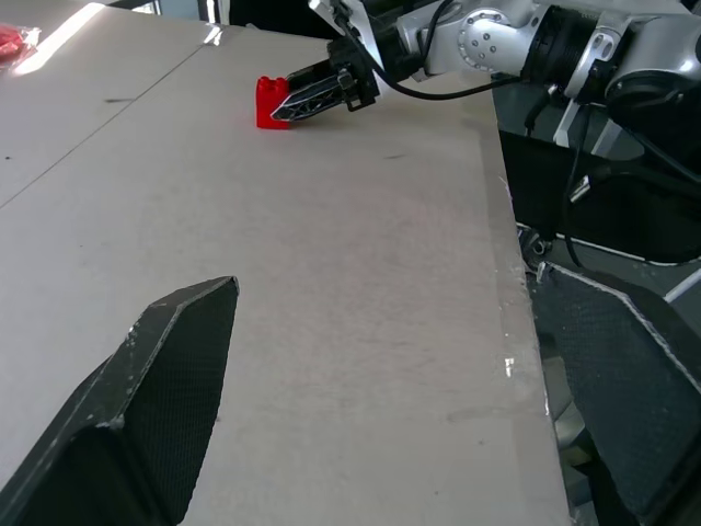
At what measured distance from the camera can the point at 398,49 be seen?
38.4 centimetres

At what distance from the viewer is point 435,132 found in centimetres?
44.6

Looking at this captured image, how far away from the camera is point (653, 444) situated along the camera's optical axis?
0.07 meters

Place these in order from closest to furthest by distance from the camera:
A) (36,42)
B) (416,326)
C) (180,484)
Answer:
(180,484) < (416,326) < (36,42)

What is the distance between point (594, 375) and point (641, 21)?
0.35 m

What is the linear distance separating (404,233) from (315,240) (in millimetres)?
68

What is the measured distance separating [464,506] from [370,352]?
0.09 meters

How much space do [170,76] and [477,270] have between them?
1.440 ft

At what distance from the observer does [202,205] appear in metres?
0.34

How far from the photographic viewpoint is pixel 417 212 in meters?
0.35

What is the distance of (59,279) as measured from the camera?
27.9cm

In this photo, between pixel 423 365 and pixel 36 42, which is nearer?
pixel 423 365

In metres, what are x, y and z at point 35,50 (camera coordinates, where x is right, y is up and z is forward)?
(-0.401, 0.272, 0.542)

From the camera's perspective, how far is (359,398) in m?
0.23

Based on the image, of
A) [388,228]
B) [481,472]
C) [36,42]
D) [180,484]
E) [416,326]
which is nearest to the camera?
[180,484]

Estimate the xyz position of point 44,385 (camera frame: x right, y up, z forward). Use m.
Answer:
(-0.162, -0.064, 0.225)

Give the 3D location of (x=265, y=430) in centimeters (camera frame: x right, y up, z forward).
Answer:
(-4.2, -8.2, 21.4)

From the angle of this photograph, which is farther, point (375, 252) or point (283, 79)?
point (283, 79)

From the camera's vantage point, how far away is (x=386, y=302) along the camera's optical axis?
0.28 metres

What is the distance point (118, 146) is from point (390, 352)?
12.72 inches

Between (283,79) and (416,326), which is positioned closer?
(416,326)

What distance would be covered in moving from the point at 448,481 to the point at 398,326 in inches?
3.68

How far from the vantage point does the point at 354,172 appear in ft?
1.27
